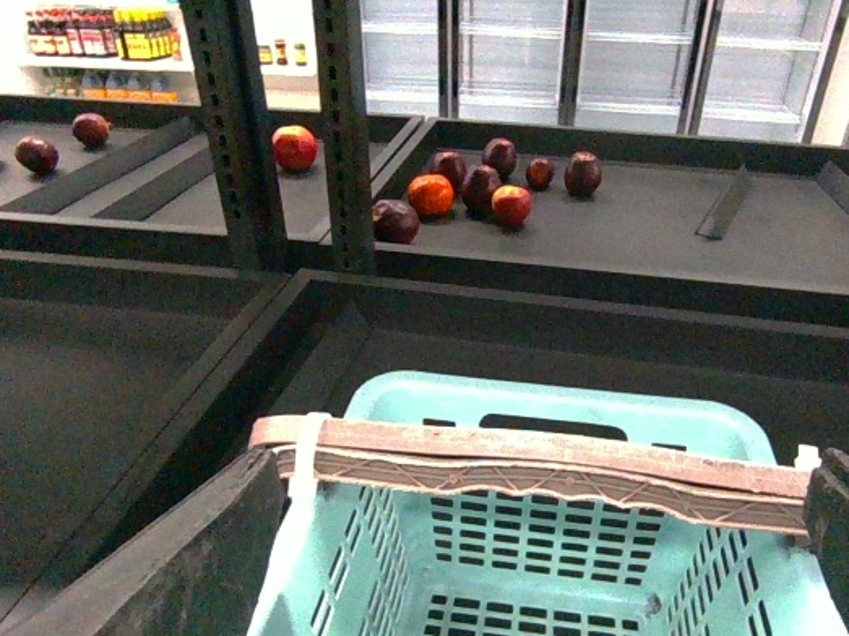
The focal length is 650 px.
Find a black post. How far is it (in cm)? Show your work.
Location: (356, 210)
Edge pixels: (321, 104), (365, 102)
Size in pixels = sqrt((365 - 321)^2 + (104 - 102)^2) = 44 px
True size ≈ 5.1 cm
Depth = focal length * true size / size in pixels = 650 * 5.1 / 44 = 75.3 cm
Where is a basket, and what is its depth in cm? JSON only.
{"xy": [478, 602], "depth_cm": 53.4}
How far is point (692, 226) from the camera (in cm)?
125.4
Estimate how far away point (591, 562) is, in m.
0.524
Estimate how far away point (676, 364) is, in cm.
83.2
